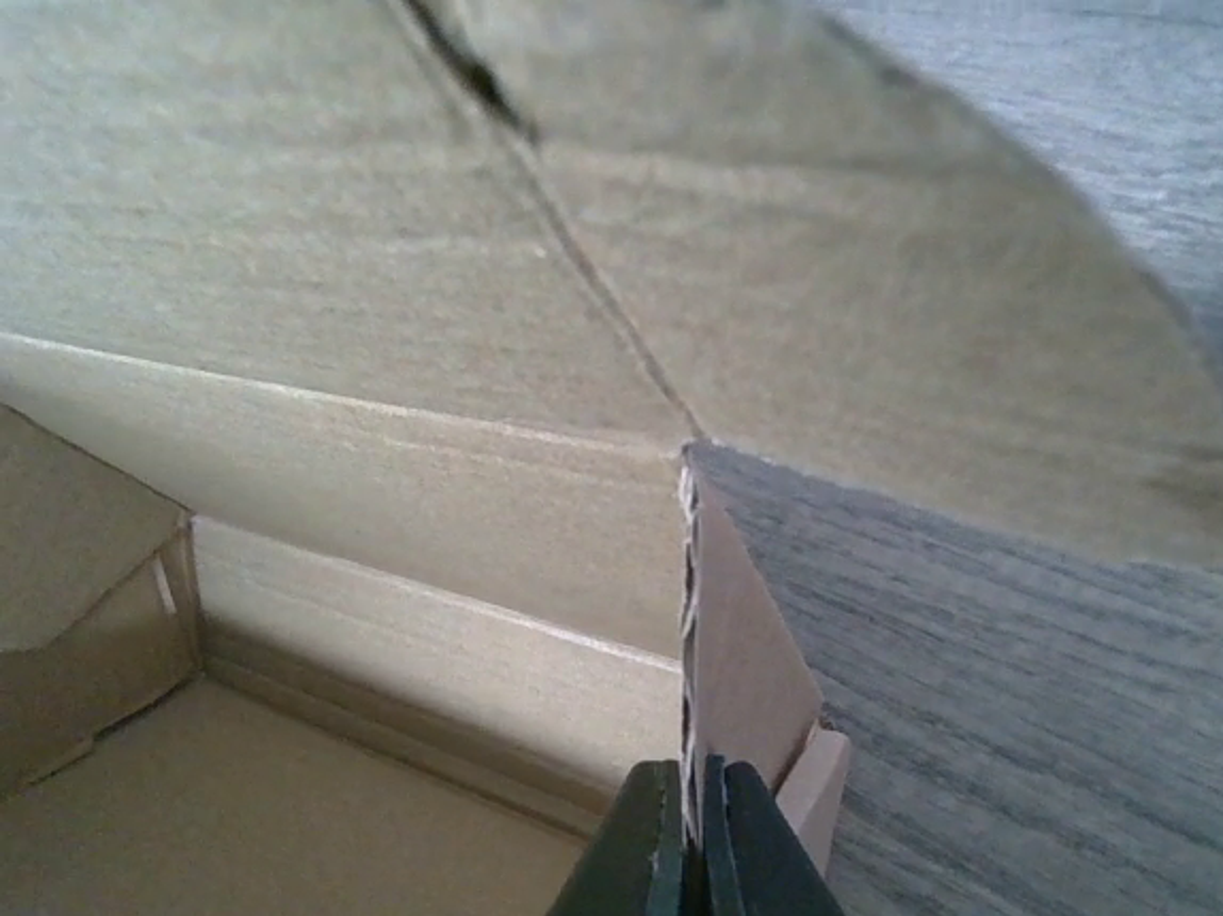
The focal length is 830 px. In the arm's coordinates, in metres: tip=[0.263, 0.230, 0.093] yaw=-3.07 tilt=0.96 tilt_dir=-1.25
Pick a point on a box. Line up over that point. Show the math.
Box: pixel (527, 627)
Spot straight below the gripper: (691, 811)
Gap right in the picture ≈ -0.054 m
Gap up in the picture ≈ 0.044 m
Picture right, in the arm's axes = (cos(yaw), sin(yaw)) = (cos(-3.07), sin(-3.07)) = (-0.997, -0.072)
Picture up, in the arm's axes = (-sin(yaw), cos(yaw)) = (0.072, -0.997)
Move = gap right × picture right + gap up × picture up = -0.054 × (-0.997, -0.072) + 0.044 × (0.072, -0.997) = (0.057, -0.040) m
Goal = tip + move = (0.263, 0.230) + (0.057, -0.040) = (0.320, 0.190) m
Distance to move = √(0.057² + (-0.040)²) = 0.070 m
Lined up to begin with (within 0.02 m)? 0.070 ≥ 0.02, so no
